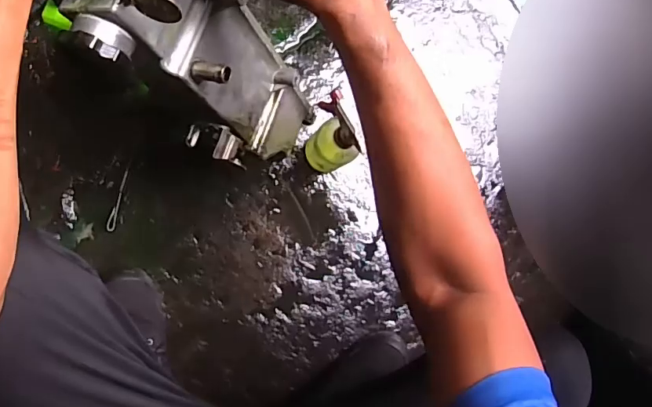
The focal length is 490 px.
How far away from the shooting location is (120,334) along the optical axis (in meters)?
0.396

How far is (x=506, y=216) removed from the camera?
0.863 metres

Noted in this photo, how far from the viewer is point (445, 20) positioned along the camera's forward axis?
2.792ft

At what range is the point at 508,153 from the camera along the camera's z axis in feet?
2.881

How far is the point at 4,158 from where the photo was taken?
0.860ft

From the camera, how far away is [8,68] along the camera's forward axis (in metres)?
0.255

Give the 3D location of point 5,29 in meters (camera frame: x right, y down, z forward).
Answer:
(-0.201, -0.111, 0.246)

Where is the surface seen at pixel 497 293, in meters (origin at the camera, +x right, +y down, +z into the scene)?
(0.133, 0.069, 0.346)

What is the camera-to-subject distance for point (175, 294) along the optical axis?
72.1 cm

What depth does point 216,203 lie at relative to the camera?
0.736 meters

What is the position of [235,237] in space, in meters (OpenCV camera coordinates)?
(-0.139, 0.052, 0.743)

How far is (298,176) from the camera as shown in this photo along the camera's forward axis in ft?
2.531
